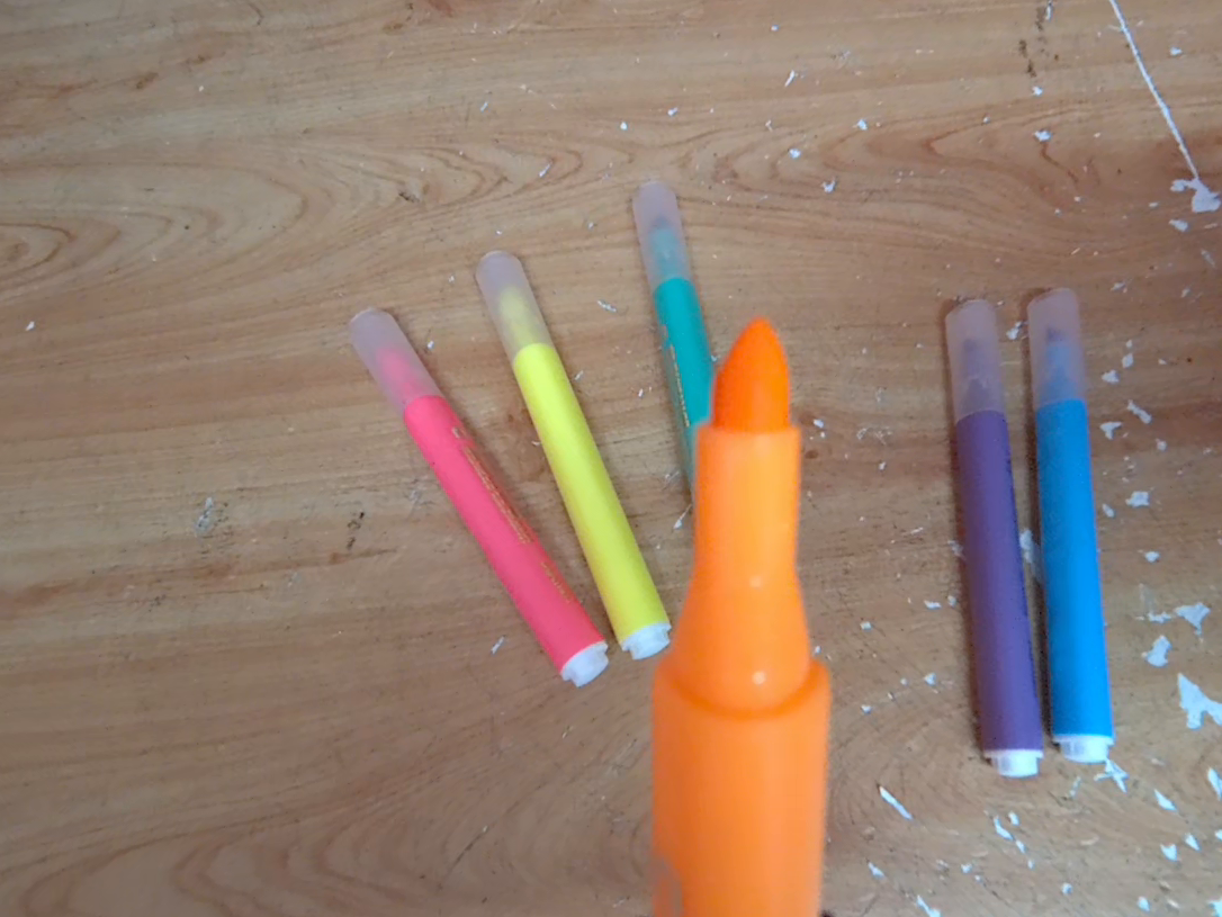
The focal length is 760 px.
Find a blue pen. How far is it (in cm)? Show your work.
Pixel: (1076, 654)
Edges: (1048, 292), (1084, 761)
Size in pixels = √((1084 - 1048)² + (761 - 292)²) = 470 px
Real size ≈ 13.4 cm
Depth = focal length × real size / size in pixels = 760 × 13.4 / 470 = 21.7 cm
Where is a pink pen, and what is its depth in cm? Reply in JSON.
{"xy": [558, 621], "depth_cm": 21.6}
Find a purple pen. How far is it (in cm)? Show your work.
Pixel: (1002, 640)
Edges: (962, 304), (1016, 777)
Size in pixels = √((1016 - 962)² + (777 - 304)²) = 476 px
Real size ≈ 13.5 cm
Depth = focal length × real size / size in pixels = 760 × 13.5 / 476 = 21.6 cm
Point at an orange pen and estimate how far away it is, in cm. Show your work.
Pixel: (738, 682)
Edges: (654, 774), (826, 774)
Size in pixels = 826 - 654 = 172 px
Real size ≈ 1.4 cm
Depth = focal length × real size / size in pixels = 760 × 1.4 / 172 = 6.2 cm
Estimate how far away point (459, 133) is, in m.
0.282
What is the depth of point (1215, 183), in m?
0.266
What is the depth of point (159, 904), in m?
0.212
